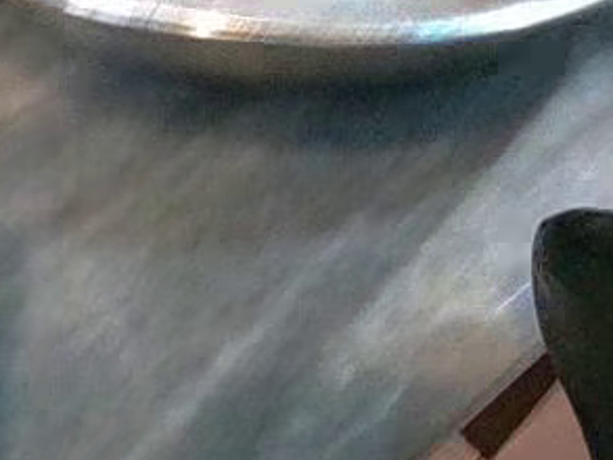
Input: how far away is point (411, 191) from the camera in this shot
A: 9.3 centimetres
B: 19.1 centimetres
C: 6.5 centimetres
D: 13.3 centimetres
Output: D
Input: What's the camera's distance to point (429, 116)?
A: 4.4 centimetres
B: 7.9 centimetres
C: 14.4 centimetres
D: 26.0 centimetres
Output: C
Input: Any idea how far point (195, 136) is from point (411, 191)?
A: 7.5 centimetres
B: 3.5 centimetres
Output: B
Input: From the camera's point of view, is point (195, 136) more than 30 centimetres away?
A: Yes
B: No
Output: B
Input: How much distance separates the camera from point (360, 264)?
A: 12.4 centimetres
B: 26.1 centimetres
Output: A
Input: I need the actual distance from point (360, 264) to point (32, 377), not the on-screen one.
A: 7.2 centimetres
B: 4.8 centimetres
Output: B
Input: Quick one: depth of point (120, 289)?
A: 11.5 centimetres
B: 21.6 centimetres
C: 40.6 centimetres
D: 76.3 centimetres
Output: A
